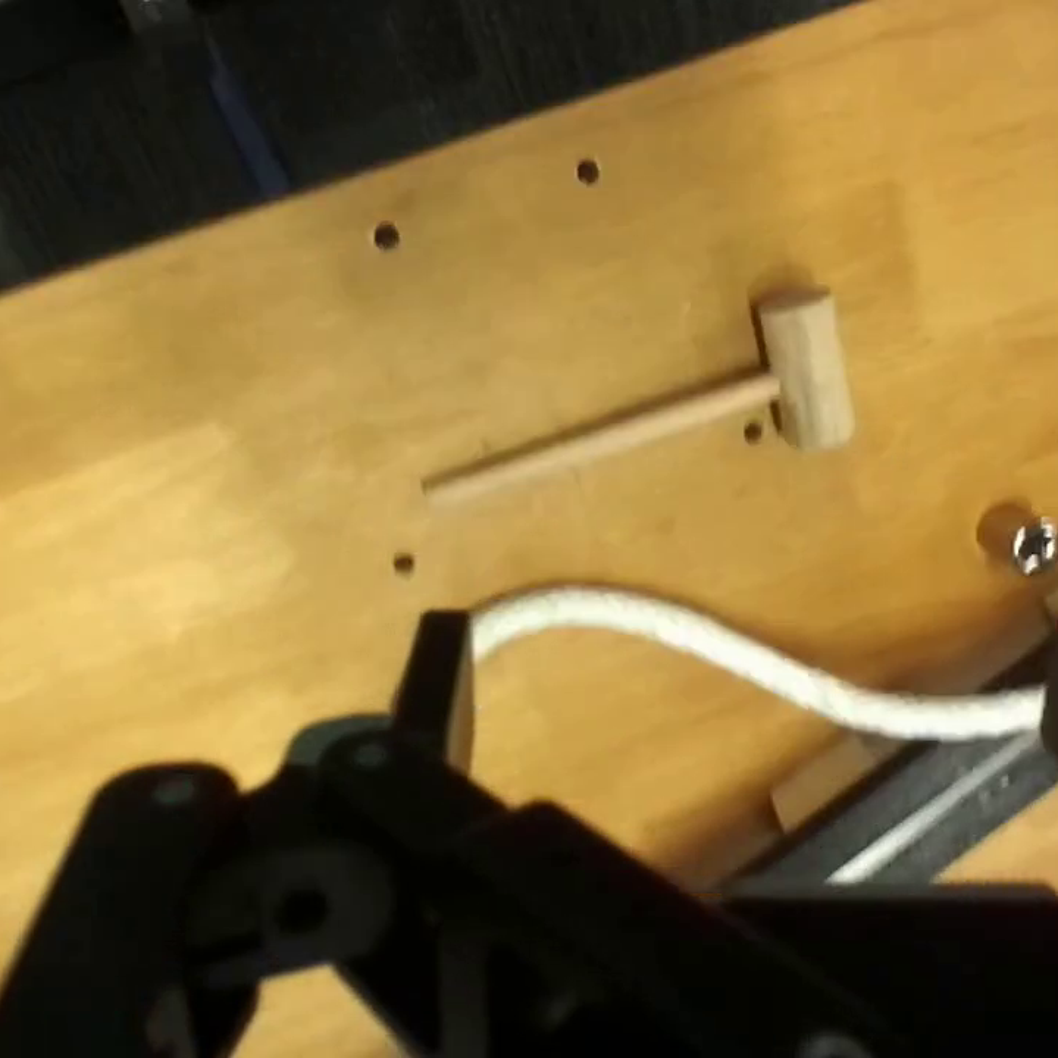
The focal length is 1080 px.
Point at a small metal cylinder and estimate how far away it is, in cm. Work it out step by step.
Pixel: (1021, 538)
Opposite edges: (983, 515), (1056, 560)
Span in pixels = sqrt((1056 - 983)^2 + (560 - 515)^2) = 86 px
Real span: about 3.7 cm
Distance = focal length * real span / span in pixels = 1080 * 3.7 / 86 = 46.5 cm
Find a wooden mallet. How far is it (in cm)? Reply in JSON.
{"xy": [805, 379], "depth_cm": 43.3}
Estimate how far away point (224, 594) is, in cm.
42.9
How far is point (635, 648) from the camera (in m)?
0.483
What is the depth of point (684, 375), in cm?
44.3
